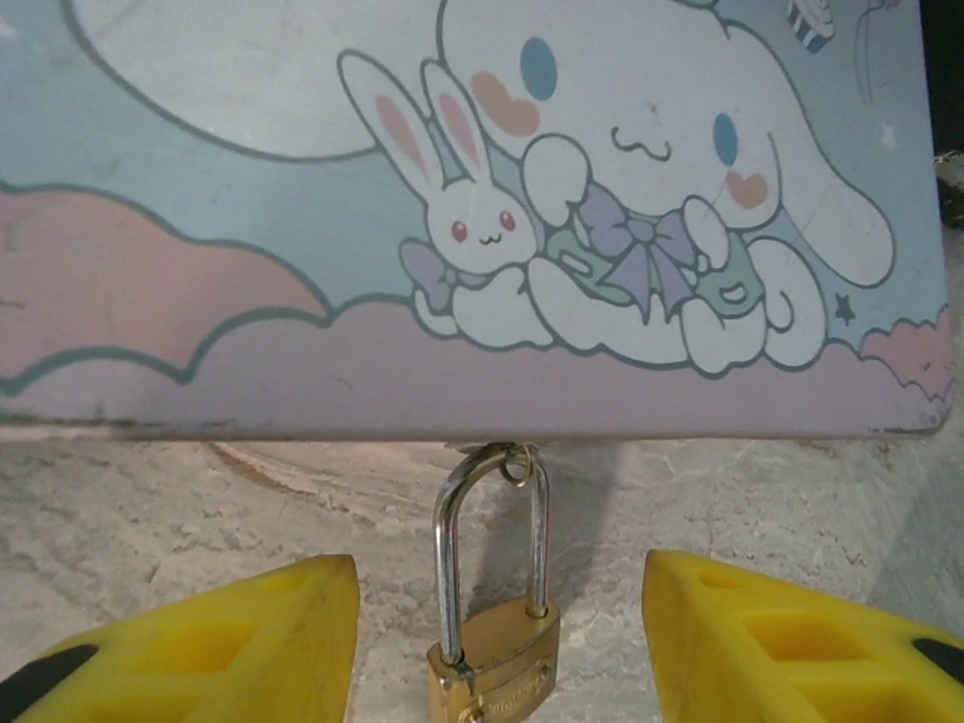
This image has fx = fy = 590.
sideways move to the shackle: 0.1 cm right
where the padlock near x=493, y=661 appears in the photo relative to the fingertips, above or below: Below
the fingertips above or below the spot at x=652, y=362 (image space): Below
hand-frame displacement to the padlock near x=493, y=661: 0.1 cm left, 3.3 cm down, 1.2 cm forward
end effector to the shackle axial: 1.6 cm
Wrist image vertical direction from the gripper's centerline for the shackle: Up
